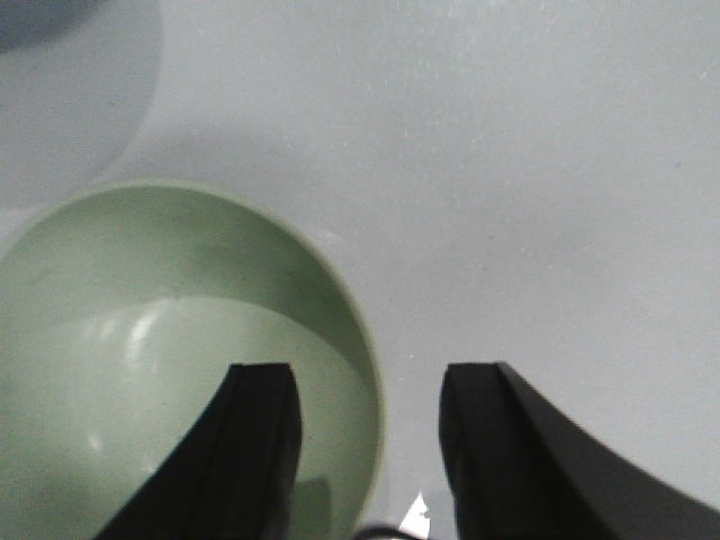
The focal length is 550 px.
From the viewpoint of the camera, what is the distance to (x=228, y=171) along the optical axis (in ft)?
0.725

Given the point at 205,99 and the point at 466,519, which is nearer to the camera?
the point at 466,519

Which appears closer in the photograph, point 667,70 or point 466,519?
point 466,519

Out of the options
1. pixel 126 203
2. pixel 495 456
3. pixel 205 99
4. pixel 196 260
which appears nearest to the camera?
pixel 495 456

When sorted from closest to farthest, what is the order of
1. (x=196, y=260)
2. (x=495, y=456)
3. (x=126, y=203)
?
1. (x=495, y=456)
2. (x=126, y=203)
3. (x=196, y=260)

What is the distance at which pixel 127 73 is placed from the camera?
227 mm

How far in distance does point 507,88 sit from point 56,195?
0.185 m

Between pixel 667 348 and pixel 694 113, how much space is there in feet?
0.278

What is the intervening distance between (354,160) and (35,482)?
0.511 ft

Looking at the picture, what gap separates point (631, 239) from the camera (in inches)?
7.96

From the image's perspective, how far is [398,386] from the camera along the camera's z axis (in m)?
0.211

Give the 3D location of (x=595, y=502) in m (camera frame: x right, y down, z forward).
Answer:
(0.030, 0.030, 0.069)

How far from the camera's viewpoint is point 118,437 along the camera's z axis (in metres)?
0.208

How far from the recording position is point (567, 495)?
7.4cm

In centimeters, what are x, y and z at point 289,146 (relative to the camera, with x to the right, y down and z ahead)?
(-2.6, -4.3, 21.8)

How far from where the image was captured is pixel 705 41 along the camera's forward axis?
0.655 feet

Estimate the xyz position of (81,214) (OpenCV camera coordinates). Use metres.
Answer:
(-0.081, -0.013, 0.164)

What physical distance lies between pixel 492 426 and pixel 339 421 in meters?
0.104

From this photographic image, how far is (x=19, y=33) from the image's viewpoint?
0.232 metres

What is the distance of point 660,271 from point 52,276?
0.678 ft

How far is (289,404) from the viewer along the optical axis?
0.334ft

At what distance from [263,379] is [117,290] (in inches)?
4.49

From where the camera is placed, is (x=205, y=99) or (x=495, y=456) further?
(x=205, y=99)
